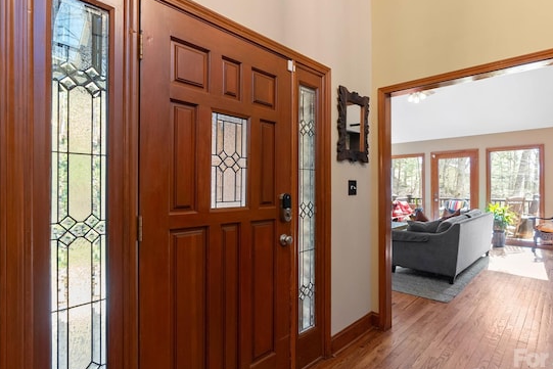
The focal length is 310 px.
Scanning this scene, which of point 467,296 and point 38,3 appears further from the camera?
point 467,296

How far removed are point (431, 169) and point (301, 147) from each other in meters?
6.90

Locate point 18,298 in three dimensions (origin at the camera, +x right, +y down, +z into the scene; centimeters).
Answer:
(-81, 36, 102)

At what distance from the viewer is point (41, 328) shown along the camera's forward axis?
107cm

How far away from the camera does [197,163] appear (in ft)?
4.82

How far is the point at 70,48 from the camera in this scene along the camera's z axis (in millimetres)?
1170

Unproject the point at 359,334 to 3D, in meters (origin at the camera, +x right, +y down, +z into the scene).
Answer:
(0.68, 1.22, 2.46)

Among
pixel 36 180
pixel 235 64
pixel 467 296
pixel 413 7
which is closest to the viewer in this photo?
pixel 36 180

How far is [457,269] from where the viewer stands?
375 centimetres

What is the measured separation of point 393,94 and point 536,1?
1.04m

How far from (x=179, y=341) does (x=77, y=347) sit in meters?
0.39

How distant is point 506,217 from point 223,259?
6.92 m

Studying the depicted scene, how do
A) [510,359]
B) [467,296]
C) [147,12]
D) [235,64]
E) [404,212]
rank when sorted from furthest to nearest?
[404,212], [467,296], [510,359], [235,64], [147,12]

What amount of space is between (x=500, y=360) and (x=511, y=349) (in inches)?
9.2

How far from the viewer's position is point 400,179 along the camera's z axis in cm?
862

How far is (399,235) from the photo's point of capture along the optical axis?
13.6 feet

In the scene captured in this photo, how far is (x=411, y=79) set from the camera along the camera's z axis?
2446mm

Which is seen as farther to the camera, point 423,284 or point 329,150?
point 423,284

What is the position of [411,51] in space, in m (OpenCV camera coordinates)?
(1.09, -1.07, 2.45)

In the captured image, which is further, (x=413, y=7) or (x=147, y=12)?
(x=413, y=7)

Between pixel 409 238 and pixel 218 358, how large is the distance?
3248 millimetres

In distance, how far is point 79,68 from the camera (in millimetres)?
1188

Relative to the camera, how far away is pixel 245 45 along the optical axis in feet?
5.50
